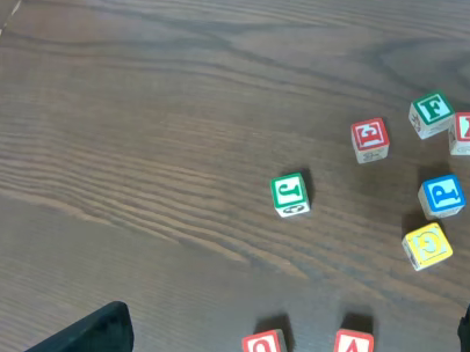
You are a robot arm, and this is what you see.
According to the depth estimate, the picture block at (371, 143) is 35.4 centimetres from the camera.
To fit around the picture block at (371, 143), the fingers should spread 3.3 centimetres.
